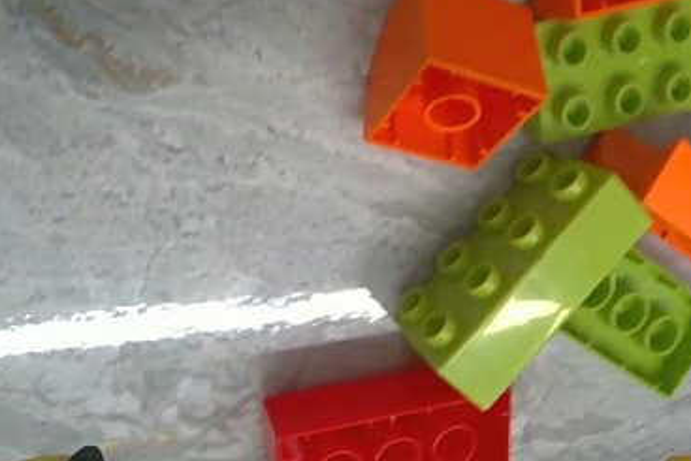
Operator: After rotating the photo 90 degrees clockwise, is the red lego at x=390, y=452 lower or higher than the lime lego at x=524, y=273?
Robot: higher
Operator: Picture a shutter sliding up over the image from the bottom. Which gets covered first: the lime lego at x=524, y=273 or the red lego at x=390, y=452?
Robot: the red lego
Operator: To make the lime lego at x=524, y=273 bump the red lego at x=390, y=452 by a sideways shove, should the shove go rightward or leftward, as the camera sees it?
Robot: leftward
